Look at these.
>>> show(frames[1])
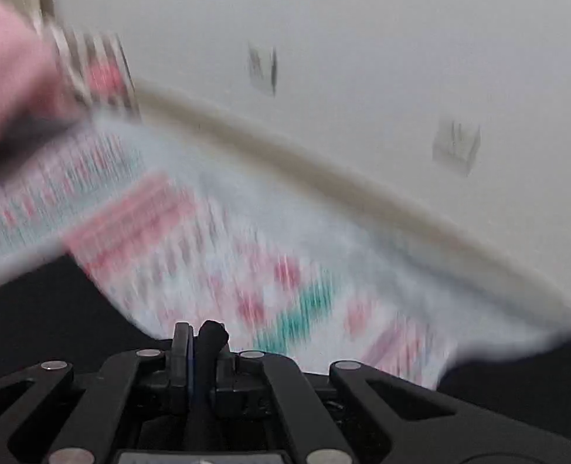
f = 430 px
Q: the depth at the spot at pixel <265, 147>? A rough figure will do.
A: 1053 mm
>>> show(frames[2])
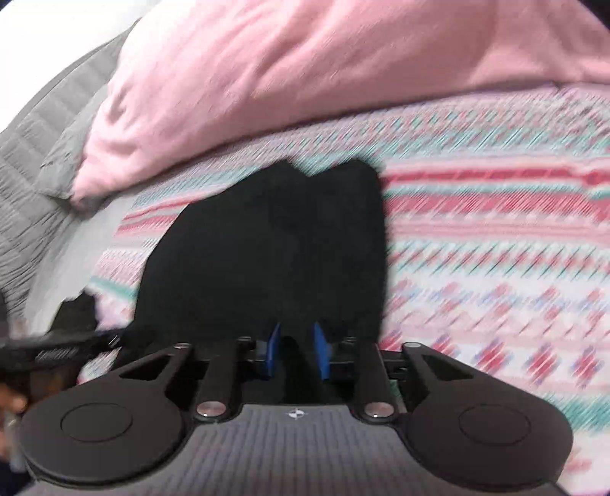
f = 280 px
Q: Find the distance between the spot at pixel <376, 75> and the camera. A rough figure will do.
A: 251 mm
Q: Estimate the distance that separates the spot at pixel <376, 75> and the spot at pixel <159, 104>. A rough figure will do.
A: 373 mm
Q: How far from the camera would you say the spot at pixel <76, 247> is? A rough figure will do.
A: 759 mm
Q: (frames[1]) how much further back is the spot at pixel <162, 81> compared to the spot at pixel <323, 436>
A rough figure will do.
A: 1111 mm
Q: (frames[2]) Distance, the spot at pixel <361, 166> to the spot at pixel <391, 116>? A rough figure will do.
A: 94 mm
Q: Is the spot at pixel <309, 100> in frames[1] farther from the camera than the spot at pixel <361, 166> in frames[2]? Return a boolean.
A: True
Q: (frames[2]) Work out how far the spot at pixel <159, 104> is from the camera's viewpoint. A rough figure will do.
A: 404 mm
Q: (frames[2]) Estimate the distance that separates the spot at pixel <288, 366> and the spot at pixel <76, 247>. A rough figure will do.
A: 974 mm
